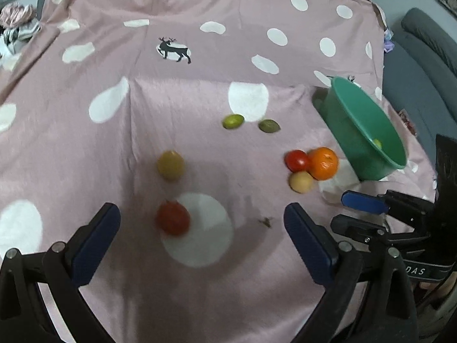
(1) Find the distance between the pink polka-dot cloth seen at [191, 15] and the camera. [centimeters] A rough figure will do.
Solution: In camera coordinates, the pink polka-dot cloth seen at [191, 15] has a depth of 46 cm.
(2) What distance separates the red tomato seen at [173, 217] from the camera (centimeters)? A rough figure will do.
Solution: In camera coordinates, the red tomato seen at [173, 217] has a depth of 15 cm.
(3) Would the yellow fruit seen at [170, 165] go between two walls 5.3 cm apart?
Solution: yes
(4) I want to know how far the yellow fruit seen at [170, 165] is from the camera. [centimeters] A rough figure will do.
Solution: The yellow fruit seen at [170, 165] is at a depth of 18 cm.
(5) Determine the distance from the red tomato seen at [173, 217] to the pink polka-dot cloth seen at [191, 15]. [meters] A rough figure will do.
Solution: Straight-line distance, the red tomato seen at [173, 217] to the pink polka-dot cloth seen at [191, 15]: 0.52 m.
